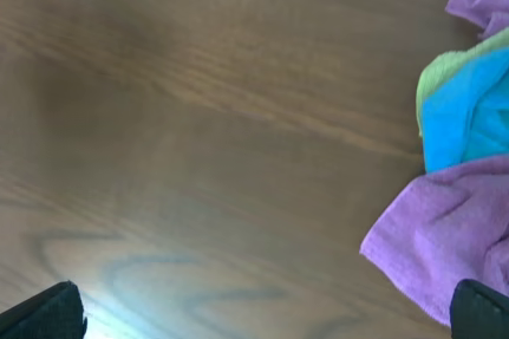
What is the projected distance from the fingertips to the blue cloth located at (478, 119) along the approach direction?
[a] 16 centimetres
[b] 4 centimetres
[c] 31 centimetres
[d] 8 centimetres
c
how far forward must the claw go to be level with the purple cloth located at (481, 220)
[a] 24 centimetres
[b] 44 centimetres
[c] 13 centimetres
a
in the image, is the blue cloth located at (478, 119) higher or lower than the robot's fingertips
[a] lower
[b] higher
b
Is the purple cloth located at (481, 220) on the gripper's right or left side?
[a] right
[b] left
a
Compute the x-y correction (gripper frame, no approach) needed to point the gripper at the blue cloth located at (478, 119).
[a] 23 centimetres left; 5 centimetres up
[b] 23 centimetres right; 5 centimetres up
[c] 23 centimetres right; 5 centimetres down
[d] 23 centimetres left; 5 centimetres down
c
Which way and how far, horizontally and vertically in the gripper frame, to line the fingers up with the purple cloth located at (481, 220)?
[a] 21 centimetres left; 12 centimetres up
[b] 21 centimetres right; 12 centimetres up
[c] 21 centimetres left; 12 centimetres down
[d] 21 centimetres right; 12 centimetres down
d
